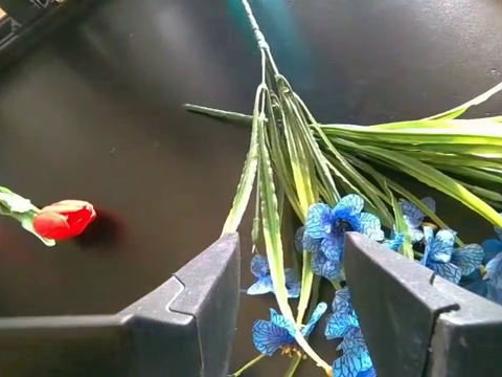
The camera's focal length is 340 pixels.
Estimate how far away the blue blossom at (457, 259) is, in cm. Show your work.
Physical size ~ 2.6 cm
Edges: (425, 242), (475, 269)
Apparent size = sqrt((475 - 425)**2 + (269 - 242)**2) = 57 px
Depth = focal length * physical size / apparent size = 340 * 2.6 / 57 = 15.5 cm
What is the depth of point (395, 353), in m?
0.074
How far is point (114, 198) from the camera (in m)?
0.272
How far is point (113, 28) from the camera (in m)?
0.373
